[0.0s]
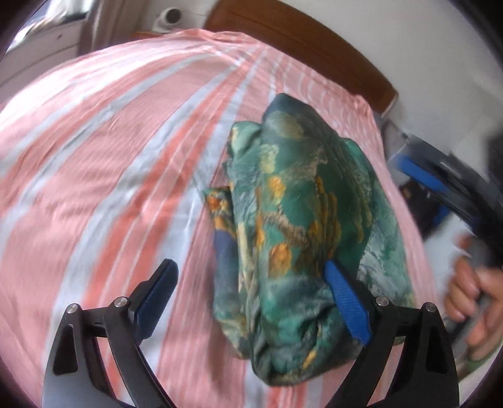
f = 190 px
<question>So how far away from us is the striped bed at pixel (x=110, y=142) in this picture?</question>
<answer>183 mm.</answer>
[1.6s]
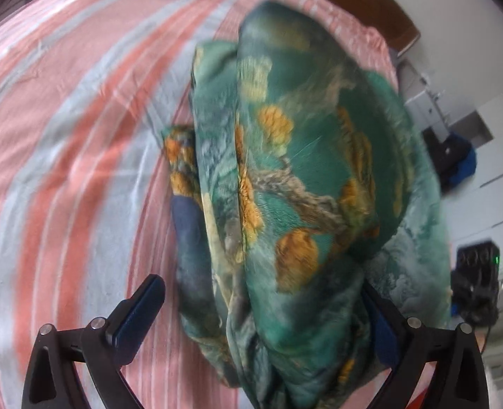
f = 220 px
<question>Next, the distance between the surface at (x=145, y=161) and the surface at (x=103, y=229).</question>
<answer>54 mm.</answer>
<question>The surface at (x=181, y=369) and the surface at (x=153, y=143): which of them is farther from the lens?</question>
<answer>The surface at (x=153, y=143).</answer>
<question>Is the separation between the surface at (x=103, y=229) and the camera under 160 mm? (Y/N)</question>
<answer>Y.</answer>
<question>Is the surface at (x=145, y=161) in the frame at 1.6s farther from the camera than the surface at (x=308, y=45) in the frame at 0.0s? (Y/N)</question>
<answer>N.</answer>
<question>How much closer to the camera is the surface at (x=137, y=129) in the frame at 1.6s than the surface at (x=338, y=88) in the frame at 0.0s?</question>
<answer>1005 mm.</answer>
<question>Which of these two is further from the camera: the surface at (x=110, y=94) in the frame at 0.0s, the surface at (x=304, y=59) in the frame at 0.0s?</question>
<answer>The surface at (x=304, y=59) in the frame at 0.0s.</answer>
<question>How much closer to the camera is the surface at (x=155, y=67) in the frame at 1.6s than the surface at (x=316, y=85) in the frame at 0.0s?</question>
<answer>856 mm.</answer>
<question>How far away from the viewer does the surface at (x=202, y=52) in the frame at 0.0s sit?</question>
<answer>574 mm.</answer>
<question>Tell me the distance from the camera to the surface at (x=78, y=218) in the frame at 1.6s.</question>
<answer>103 mm.</answer>
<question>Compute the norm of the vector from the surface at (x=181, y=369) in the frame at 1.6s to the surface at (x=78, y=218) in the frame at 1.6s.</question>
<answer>115 mm.</answer>
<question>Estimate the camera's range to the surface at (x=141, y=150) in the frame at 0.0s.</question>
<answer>202 mm.</answer>
